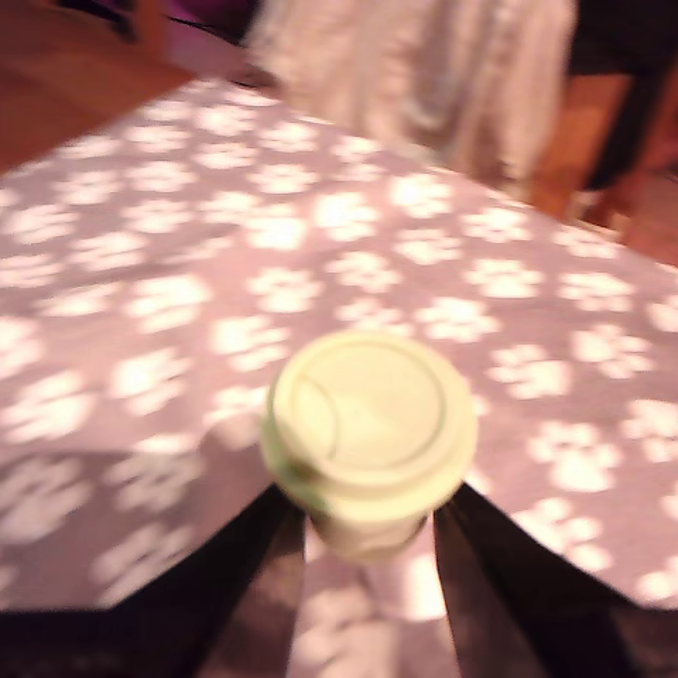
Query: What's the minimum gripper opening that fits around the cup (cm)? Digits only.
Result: 3.3
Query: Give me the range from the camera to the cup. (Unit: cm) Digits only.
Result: 9.1
